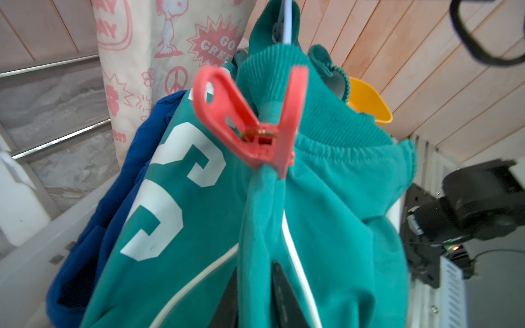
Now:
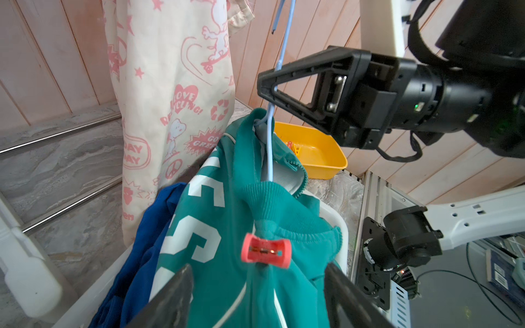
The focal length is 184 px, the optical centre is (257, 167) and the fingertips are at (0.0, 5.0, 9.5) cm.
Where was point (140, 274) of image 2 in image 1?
[128, 198]
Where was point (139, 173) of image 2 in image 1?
[120, 59]
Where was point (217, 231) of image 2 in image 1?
[223, 155]
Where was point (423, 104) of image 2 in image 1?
out of view
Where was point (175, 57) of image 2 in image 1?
out of view
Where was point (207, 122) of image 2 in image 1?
[219, 3]
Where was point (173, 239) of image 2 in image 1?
[166, 148]
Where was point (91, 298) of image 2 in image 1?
[68, 224]
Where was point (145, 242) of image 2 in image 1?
[136, 166]
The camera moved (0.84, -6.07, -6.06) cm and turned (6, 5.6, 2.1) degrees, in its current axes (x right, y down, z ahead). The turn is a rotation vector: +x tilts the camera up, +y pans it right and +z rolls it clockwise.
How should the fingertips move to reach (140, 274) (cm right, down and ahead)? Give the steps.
Same point in image 1: (128, 198)
Lens distortion: small, but non-square pixels can throw off triangulation
Depth by eye ≈ 18.1 cm
Right of the camera ≈ -11.5 cm
Down from the camera ≈ 9.9 cm
Offset = (right, down, depth) − fingertips = (-11.5, 9.9, 18.1) − (0.0, 5.0, 9.5) = (-11.5, 4.9, 8.6) cm
Would closing now pinch that exact spot? no
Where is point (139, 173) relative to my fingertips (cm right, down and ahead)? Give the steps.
Same point in image 1: (120, 59)
Lens distortion: small
With the camera's turn undone = (120, 59) rotated by (-6, -5.6, -2.1) degrees = (95, 81)
Disparity in y = 81 − 173 = -92 px
Pixels from centre = 81 − 167 = -86 px
Depth = (focal length × move down − pixels from centre × move ahead) ÷ disparity = (184 × (-6.07) − (-86) × (-6.06)) ÷ (-92) = (-1116.88 − 521.16) ÷ (-92) = -1638.04 ÷ (-92) = 17.8 cm
Right of the camera = (x − centre x) × depth ÷ focal length = (139 − 257) × 17.8 ÷ 184 = -11.4 cm
Down from the camera = (y − centre y) × depth ÷ focal length = (173 − 167) × 17.8 ÷ 184 = 0.6 cm
Offset = (right, down, depth) − fingertips = (-11.4, 0.6, 17.8) − (0.0, 5.0, 9.5) = (-11.4, -4.4, 8.3) cm
Would closing now pinch that exact spot? no
